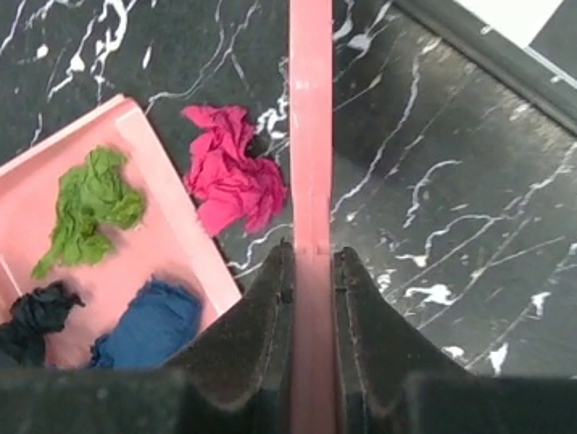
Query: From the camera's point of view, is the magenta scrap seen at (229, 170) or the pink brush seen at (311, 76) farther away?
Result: The magenta scrap
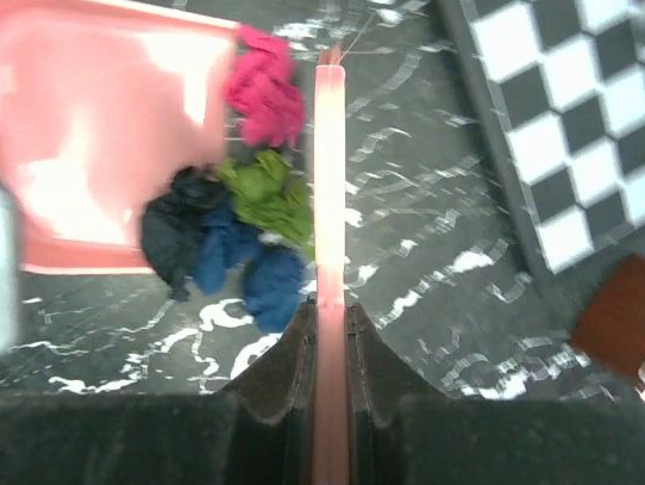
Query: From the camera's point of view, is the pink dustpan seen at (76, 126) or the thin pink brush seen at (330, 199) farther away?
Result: The pink dustpan
